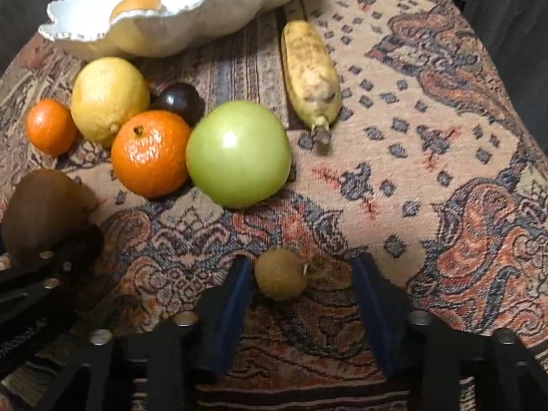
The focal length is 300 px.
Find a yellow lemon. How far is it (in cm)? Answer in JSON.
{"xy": [111, 92], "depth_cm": 13.6}
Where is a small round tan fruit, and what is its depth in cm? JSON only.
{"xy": [280, 270], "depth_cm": 11.6}
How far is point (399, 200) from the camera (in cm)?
14.4
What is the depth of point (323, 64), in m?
0.157
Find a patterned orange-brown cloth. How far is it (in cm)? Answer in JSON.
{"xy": [435, 179], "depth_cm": 14.7}
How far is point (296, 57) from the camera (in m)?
0.160
